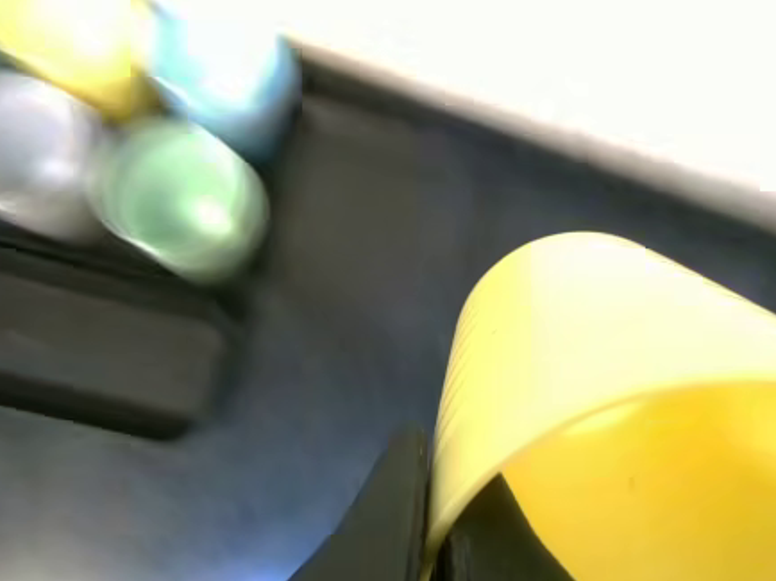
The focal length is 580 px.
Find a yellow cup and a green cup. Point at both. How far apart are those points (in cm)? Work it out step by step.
Yellow cup: pixel (56, 13), depth: about 33.4 cm
Green cup: pixel (179, 202), depth: about 32.4 cm
Gap in the image plane: about 13.6 cm
Depth gap = 33.4 - 32.4 = 1.0 cm
Straight-line distance = sqrt(gap in the image plane^2 + depth gap^2) = sqrt(13.6^2 + 1.0^2) = 13.6 cm
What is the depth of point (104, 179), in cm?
31.4
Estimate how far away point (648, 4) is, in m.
0.320
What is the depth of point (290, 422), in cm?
38.2
